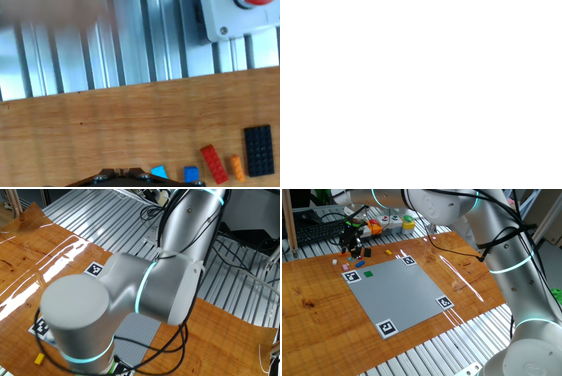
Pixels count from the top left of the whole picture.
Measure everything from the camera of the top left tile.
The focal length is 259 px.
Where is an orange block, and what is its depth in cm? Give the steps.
Position in the image: (237, 167)
Endpoints: (234, 155), (241, 182)
Apparent span = sqrt((241 - 234)**2 + (182 - 155)**2) = 28 px
Actual span ~ 3.4 cm
Distance = focal length * actual span / apparent span = 259 * 3.4 / 28 = 31.4 cm
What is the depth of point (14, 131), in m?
0.342
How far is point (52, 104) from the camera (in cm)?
33.7
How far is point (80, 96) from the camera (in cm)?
33.5
